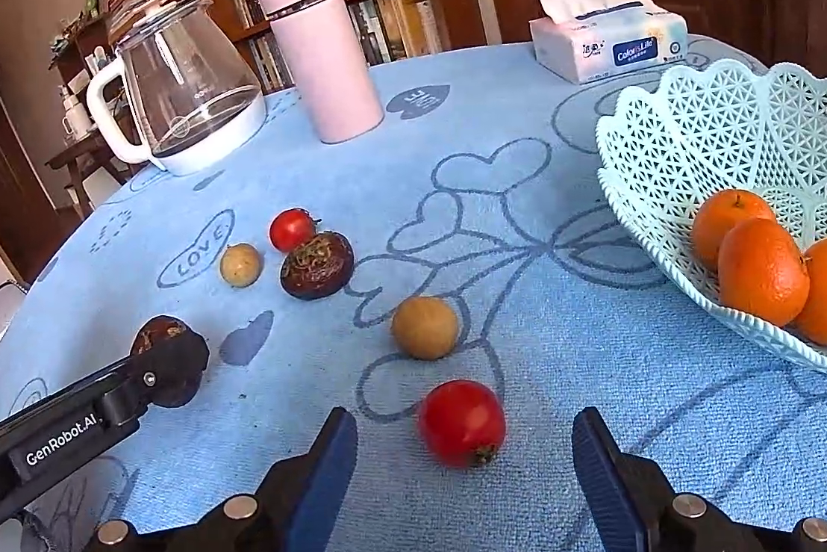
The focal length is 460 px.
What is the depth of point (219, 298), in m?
0.25
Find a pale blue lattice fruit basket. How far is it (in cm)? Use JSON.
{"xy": [696, 117], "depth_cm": 21.8}
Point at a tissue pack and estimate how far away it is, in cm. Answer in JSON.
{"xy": [604, 26], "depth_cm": 32.5}
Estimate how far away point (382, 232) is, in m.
0.26
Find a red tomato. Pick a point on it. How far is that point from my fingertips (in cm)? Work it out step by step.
Where the fingertips would meet: at (464, 429), depth ≈ 12.9 cm
Red tomato: at (459, 417), depth ≈ 14.1 cm
Ahead = object depth − fingertip depth = 14.1 − 12.9 = 1.2 cm
Right of the fingertips ≈ -0.2 cm
Down from the fingertips ≈ 0.0 cm
Straight-line distance = √(ahead² + right² + down²) = √(1.2² + (-0.2)² + 0.0²) = 1.2 cm
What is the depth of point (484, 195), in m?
0.26
